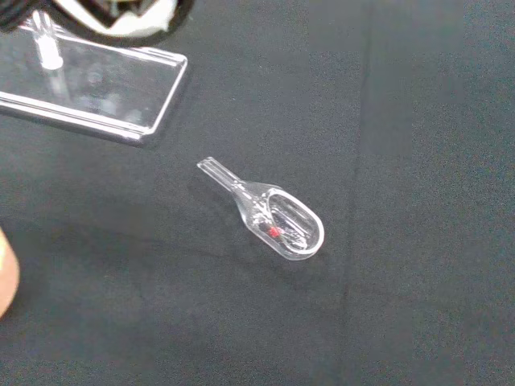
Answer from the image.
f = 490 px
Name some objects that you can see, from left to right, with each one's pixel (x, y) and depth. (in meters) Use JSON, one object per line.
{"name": "clear plastic tray", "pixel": [120, 94], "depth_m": 0.400}
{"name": "clear glass scoop", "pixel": [276, 216], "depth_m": 0.331}

